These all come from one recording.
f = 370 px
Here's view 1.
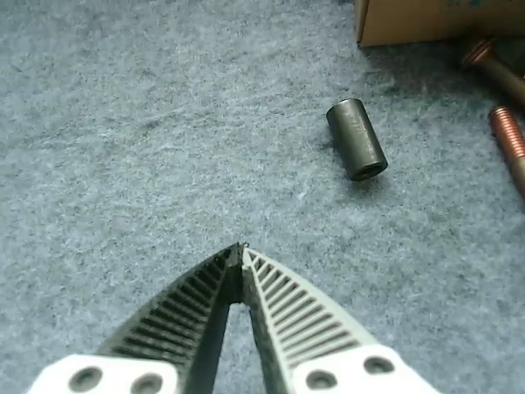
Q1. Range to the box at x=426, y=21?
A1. 173 mm

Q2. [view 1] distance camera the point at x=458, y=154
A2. 169 mm

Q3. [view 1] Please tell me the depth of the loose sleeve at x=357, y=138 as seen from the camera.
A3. 163 mm

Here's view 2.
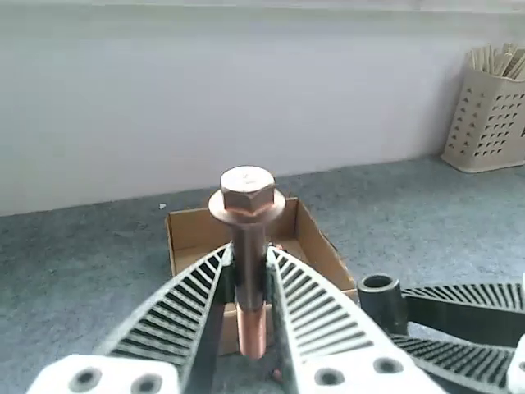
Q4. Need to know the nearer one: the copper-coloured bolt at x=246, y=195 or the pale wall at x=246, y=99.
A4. the copper-coloured bolt

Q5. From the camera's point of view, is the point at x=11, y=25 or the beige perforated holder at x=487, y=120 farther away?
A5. the beige perforated holder at x=487, y=120

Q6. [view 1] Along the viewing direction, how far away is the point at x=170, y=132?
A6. 194 mm

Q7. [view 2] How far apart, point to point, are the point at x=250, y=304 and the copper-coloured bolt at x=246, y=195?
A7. 41 mm

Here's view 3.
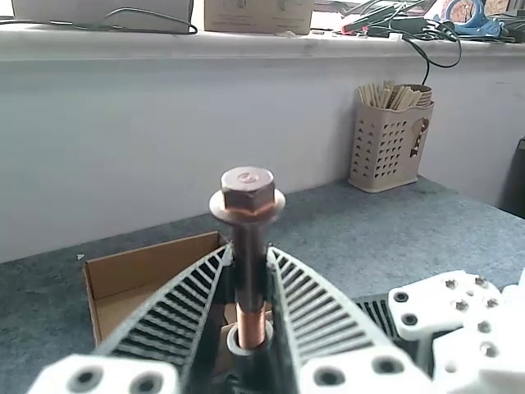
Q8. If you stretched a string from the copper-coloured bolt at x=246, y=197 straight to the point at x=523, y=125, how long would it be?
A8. 1252 mm

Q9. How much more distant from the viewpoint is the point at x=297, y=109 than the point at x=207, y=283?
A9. 509 mm

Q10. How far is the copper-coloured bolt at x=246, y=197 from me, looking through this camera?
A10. 98 mm

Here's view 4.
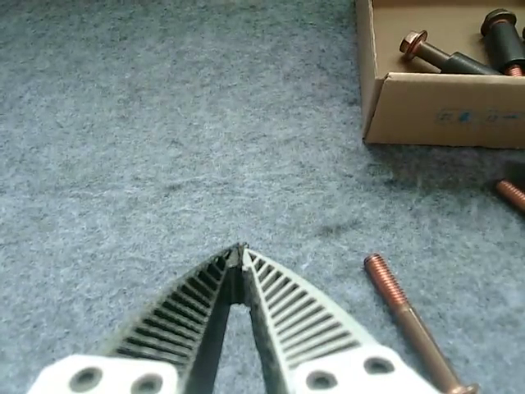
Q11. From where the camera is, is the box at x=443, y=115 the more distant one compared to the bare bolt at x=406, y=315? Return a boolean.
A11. true

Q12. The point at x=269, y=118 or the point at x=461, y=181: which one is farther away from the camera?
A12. the point at x=269, y=118

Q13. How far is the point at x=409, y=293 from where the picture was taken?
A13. 178 mm

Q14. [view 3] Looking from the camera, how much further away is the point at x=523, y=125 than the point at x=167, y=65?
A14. 596 mm

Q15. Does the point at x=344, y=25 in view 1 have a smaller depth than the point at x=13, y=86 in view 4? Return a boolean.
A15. true

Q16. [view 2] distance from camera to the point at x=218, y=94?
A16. 479 mm

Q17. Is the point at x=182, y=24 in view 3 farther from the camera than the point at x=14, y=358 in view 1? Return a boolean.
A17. true

